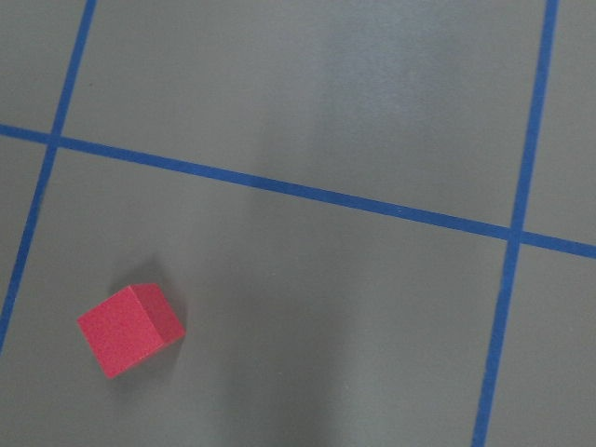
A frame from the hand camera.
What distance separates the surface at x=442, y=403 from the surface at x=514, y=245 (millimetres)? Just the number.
139
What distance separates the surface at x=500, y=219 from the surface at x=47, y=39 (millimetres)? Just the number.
431
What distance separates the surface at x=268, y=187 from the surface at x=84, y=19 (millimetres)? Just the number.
235
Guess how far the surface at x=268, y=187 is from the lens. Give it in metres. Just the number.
0.366
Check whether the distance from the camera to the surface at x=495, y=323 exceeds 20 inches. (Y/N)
N
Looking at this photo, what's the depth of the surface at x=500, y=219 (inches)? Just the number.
13.7
